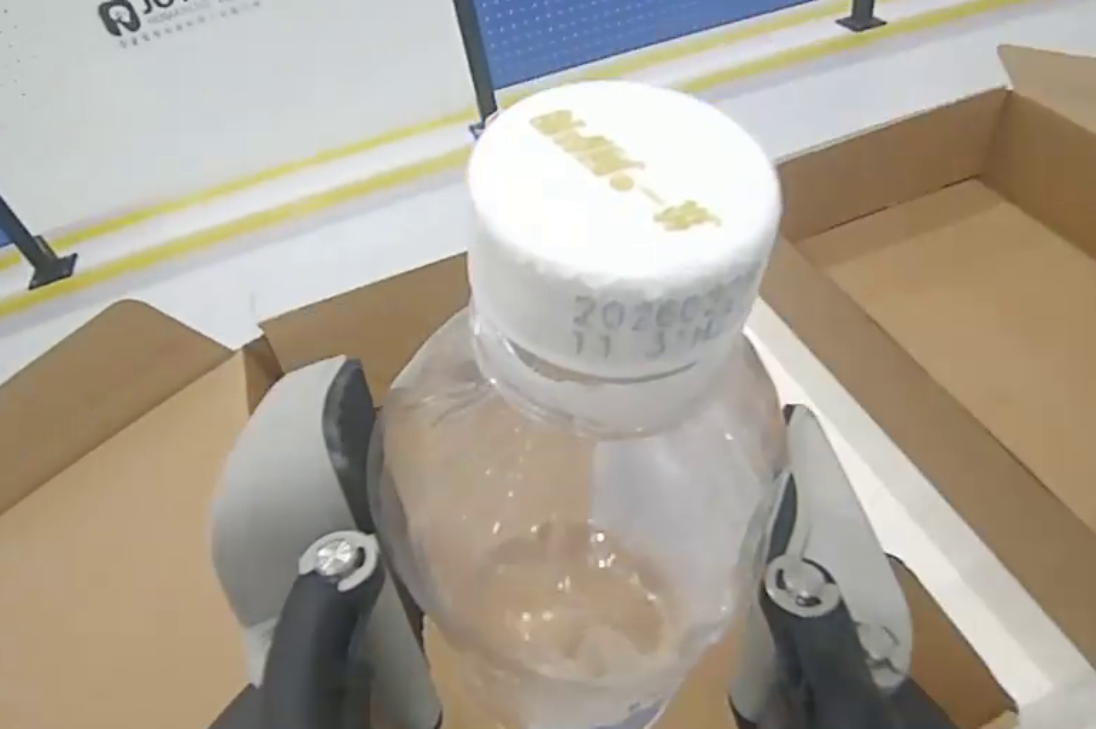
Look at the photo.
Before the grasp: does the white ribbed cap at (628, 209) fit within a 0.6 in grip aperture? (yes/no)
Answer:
No
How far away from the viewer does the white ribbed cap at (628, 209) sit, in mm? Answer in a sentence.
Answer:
The depth of the white ribbed cap at (628, 209) is 74 mm.
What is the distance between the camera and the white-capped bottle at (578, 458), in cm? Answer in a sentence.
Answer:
The white-capped bottle at (578, 458) has a depth from the camera of 9.5 cm.
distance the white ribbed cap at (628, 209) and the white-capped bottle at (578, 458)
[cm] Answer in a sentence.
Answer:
Between the white ribbed cap at (628, 209) and the white-capped bottle at (578, 458), the distance is 3.6 cm.
